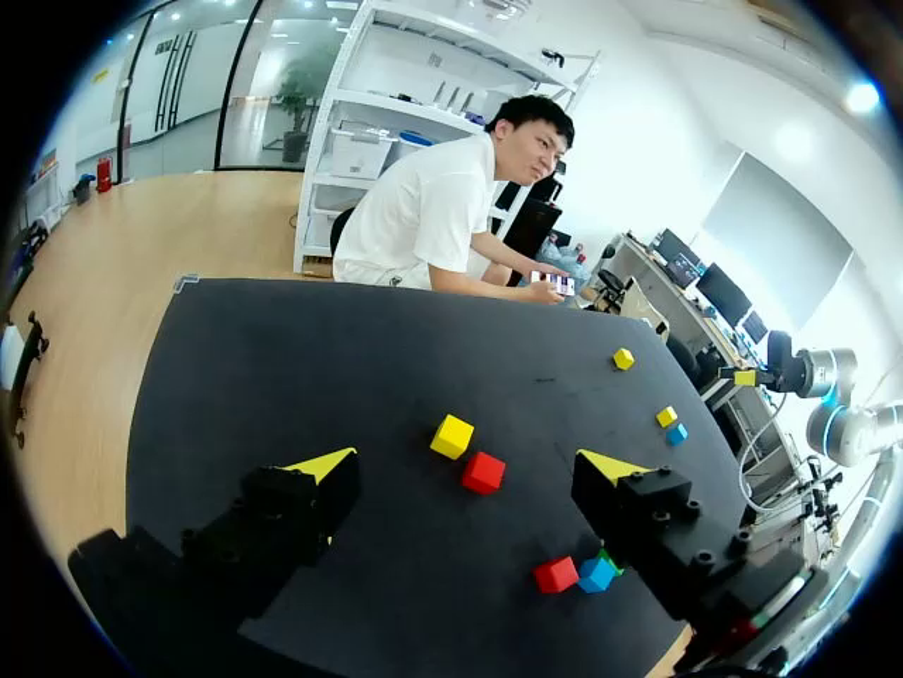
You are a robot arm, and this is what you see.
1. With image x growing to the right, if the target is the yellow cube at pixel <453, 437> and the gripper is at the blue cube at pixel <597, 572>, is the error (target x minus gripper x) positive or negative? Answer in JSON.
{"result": "negative"}
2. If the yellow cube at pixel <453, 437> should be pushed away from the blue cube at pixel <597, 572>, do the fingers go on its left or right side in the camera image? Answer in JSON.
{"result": "right"}
